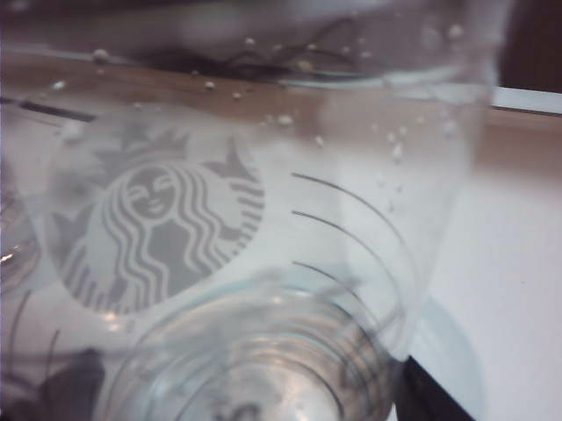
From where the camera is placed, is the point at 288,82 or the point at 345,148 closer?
the point at 345,148

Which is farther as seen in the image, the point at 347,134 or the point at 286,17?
the point at 286,17

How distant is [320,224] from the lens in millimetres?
228

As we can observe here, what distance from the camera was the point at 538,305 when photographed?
171 millimetres

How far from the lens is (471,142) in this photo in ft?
0.952

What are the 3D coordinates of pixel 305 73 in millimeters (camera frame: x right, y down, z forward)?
(17, -124, 363)

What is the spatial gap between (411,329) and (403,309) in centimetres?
1.1

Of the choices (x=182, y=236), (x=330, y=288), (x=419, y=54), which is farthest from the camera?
(x=419, y=54)

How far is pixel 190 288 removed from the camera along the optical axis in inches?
7.73

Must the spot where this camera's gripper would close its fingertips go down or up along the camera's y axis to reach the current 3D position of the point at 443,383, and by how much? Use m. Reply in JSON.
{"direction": "down", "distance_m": 0.027}

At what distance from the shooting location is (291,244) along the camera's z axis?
21.6 cm

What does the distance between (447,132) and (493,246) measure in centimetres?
12.9

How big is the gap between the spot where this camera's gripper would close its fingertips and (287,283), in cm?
9.8

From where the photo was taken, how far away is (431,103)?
337mm

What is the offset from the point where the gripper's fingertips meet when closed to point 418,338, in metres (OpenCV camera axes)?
(0.062, 0.015, 0.066)

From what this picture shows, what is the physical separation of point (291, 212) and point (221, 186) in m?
0.055

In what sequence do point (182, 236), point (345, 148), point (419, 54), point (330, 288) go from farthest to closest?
point (419, 54)
point (345, 148)
point (182, 236)
point (330, 288)

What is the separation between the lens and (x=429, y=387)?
83mm

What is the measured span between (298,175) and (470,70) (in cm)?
17.6

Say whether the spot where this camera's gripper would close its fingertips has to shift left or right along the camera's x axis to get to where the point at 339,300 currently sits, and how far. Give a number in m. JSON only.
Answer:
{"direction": "right", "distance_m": 0.033}

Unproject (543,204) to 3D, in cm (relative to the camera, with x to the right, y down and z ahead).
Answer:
(14.5, -0.3, 22.6)

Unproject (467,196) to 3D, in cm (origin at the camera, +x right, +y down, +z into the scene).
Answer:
(10.8, -0.7, 23.8)

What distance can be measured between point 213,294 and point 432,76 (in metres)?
0.265

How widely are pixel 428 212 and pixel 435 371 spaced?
10.1cm

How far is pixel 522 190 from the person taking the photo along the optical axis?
0.783 ft

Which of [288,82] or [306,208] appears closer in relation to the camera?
[306,208]

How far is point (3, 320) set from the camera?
0.617 ft
